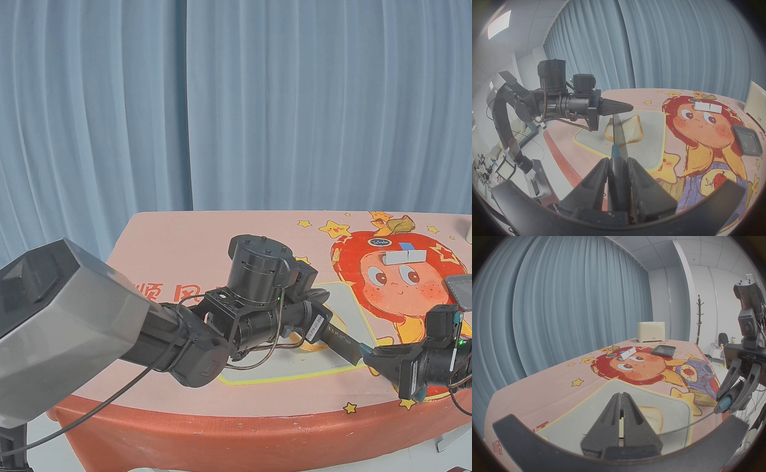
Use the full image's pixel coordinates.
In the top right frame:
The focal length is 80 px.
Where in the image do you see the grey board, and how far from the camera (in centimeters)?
[652, 135], 17.7 centimeters

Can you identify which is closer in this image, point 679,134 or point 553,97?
point 553,97

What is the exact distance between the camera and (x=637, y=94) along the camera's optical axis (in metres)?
0.43

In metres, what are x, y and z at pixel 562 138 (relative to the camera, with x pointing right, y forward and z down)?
(-0.204, 0.245, 0.072)

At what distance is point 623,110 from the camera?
0.576 feet

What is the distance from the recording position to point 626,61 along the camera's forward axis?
86.7cm

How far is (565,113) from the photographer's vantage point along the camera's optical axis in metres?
0.13

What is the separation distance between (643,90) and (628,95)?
0.12 meters

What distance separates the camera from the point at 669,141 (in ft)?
0.51

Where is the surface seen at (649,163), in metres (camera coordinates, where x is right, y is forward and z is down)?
(0.056, 0.127, 0.081)

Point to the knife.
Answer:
[620,132]

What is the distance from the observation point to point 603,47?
890 millimetres

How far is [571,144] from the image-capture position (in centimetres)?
21.1

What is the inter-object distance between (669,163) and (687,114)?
181 millimetres

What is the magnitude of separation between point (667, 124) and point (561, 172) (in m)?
0.30

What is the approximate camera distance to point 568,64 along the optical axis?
1439 mm

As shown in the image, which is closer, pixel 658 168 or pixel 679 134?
pixel 658 168

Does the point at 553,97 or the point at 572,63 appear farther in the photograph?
the point at 572,63

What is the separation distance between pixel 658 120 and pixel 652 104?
11.1 cm
